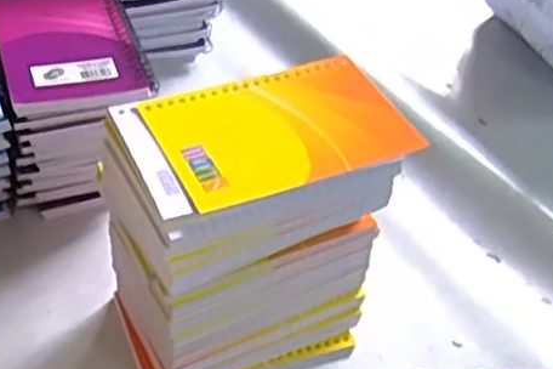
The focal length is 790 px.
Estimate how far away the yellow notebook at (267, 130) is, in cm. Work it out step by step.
Opposite edges: (135, 166), (394, 108)
Physical span ≈ 13.5 cm
Span in the image = √((394 − 135)² + (166 − 108)²) = 265 px
Depth = focal length × physical span ÷ span in the image = 790 × 13.5 ÷ 265 = 40.2 cm
